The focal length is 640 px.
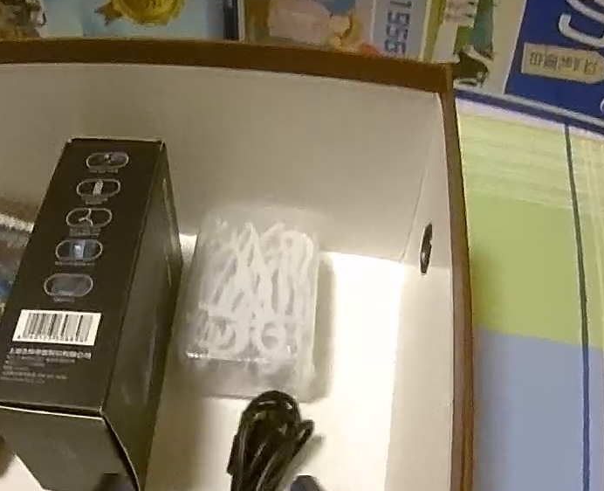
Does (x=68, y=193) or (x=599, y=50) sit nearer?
(x=68, y=193)

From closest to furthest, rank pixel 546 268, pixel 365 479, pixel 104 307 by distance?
pixel 104 307 → pixel 365 479 → pixel 546 268

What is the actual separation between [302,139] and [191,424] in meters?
0.13

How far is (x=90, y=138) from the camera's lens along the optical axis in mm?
290

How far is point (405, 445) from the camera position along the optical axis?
22.8 centimetres

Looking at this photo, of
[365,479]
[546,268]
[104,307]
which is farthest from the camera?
[546,268]

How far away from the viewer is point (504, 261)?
1.118 feet

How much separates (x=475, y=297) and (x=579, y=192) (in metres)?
0.12

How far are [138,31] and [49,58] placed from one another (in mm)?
148

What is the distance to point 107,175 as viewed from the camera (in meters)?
0.25

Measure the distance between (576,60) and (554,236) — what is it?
12.7 centimetres

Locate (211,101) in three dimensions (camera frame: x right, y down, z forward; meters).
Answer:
(-0.037, -0.061, 0.269)

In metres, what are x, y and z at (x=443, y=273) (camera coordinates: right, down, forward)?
(0.046, 0.008, 0.209)

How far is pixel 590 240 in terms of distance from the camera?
357 mm

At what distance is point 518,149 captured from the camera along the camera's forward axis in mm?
407

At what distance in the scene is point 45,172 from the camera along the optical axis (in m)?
0.31

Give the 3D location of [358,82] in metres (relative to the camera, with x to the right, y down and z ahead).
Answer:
(0.024, -0.065, 0.255)

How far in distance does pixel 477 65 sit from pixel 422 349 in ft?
0.84

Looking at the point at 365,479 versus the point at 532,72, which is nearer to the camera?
the point at 365,479

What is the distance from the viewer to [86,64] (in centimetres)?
26.0

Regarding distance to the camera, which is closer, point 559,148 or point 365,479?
point 365,479

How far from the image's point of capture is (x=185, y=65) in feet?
0.85
